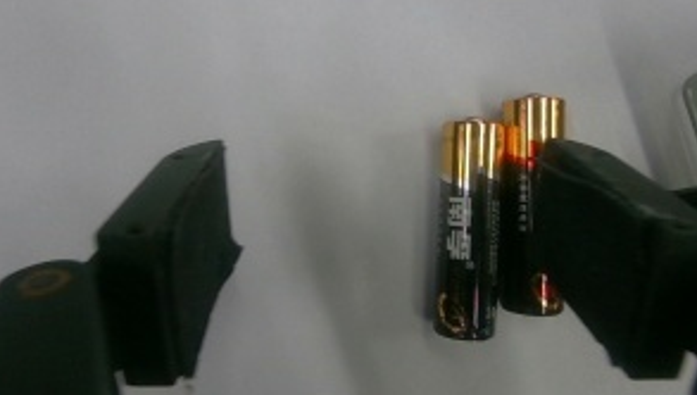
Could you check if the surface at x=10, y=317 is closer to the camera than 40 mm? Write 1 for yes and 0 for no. 0
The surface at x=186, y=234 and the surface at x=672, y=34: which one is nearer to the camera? The surface at x=186, y=234
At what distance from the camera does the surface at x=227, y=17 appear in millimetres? Roughly 121 mm
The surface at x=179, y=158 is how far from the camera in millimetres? Roughly 92 mm
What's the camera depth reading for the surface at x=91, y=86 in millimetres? Roughly 120 mm
